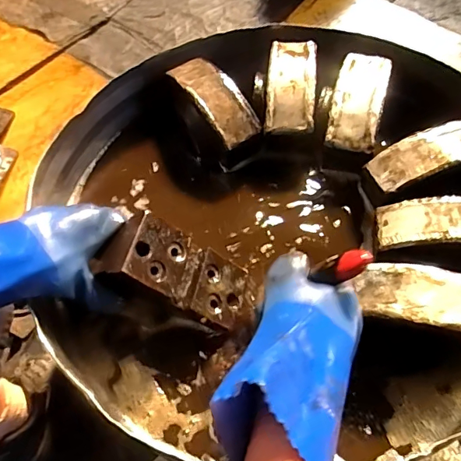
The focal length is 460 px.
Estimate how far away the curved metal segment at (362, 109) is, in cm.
57.8
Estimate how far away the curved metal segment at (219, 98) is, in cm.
60.3
